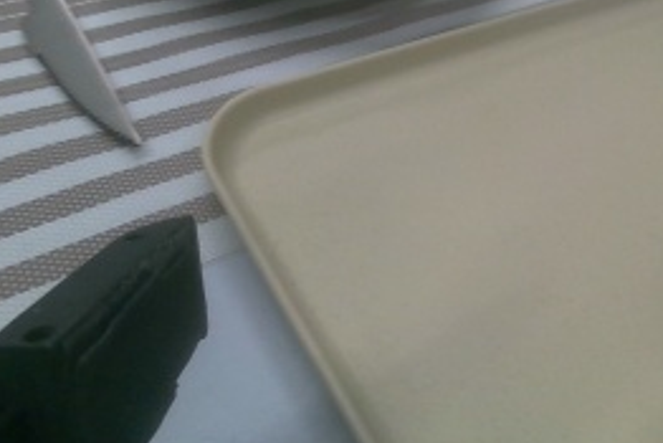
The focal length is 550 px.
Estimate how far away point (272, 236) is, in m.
0.172
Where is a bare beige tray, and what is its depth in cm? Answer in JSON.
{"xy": [469, 183], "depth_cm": 19.7}
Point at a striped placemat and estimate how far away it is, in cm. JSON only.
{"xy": [1, 188], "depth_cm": 17.4}
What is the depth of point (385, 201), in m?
0.187
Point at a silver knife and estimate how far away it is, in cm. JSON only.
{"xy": [59, 44], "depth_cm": 22.4}
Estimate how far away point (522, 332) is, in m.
0.162
